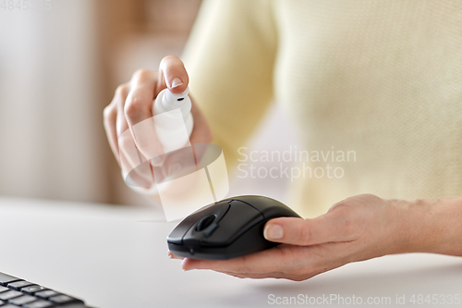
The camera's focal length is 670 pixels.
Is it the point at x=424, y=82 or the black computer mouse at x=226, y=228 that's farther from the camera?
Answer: The point at x=424, y=82.
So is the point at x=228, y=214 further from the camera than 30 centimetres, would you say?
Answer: Yep.
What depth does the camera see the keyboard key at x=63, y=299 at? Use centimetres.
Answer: 41.1 centimetres.
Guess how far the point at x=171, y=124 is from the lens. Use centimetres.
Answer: 52.8 centimetres.
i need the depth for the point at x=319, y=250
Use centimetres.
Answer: 47.6 centimetres.
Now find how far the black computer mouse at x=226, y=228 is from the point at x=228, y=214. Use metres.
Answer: 0.020 metres.
